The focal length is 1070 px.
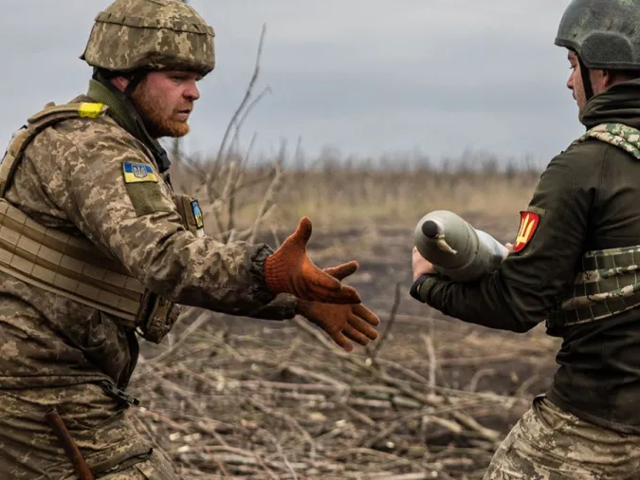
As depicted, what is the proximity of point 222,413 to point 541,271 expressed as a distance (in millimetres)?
4520

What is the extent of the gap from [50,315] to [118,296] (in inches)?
9.4

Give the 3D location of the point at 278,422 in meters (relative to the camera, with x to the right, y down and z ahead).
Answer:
(-0.30, 1.30, 7.62)

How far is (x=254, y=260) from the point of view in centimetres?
326

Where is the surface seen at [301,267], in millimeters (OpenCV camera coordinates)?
(-54, 84, 3214)

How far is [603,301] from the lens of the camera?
11.9 feet

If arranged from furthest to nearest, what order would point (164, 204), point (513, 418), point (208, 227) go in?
point (208, 227), point (513, 418), point (164, 204)

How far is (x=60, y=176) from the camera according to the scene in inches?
139

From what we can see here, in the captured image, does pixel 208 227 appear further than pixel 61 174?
Yes

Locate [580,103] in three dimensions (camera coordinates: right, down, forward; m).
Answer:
(0.97, -0.50, 3.94)

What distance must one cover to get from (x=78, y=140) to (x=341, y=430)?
14.4 feet

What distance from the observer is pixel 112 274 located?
3708mm

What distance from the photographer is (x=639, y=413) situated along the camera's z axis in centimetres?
360

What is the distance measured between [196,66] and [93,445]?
4.54ft

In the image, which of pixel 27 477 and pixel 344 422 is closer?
pixel 27 477

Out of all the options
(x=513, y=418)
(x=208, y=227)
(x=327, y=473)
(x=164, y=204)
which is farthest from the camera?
(x=208, y=227)

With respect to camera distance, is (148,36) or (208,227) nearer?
(148,36)

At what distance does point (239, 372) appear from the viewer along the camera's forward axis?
28.0ft

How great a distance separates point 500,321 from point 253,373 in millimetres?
5490

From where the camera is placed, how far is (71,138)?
11.7 feet

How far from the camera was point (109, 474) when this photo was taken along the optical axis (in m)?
3.69

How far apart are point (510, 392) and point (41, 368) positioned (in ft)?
20.0

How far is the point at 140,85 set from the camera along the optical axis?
3880 millimetres
